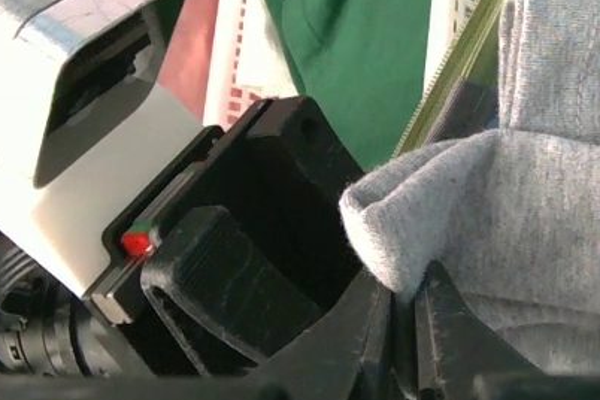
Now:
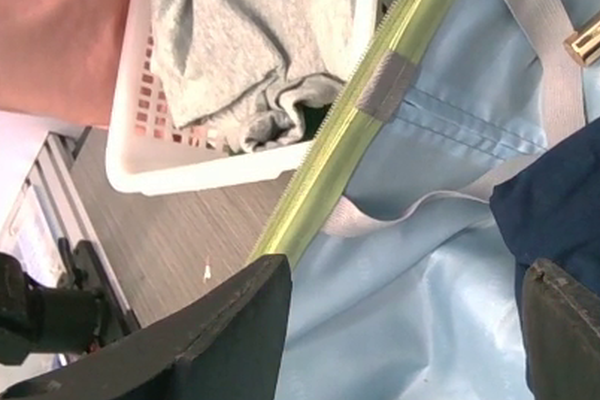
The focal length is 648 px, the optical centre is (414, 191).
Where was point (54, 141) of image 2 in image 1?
hidden
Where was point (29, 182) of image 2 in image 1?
hidden
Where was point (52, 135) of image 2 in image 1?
hidden
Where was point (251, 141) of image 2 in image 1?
hidden
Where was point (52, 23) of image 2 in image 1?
hidden
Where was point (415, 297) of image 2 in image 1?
hidden
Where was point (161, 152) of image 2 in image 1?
hidden
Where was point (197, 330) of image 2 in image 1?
on the gripper
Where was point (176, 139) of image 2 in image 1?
hidden
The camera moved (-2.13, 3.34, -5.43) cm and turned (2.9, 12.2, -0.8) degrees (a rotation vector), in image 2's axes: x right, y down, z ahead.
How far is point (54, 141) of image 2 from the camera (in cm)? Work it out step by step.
In image 1: hidden, so can't triangulate
Estimated depth ≈ 81.8 cm
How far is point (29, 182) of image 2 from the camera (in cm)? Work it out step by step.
In image 1: hidden, so can't triangulate
Estimated depth ≈ 84.1 cm
